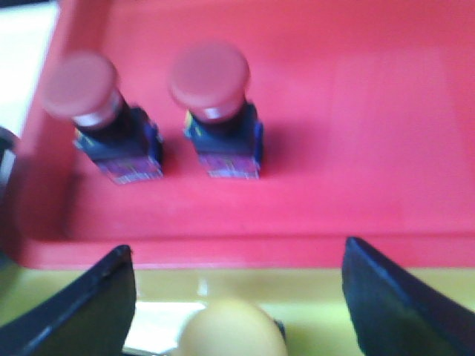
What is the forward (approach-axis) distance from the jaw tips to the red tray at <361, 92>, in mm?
156 millimetres

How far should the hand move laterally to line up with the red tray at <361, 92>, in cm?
right by 8.2 centimetres

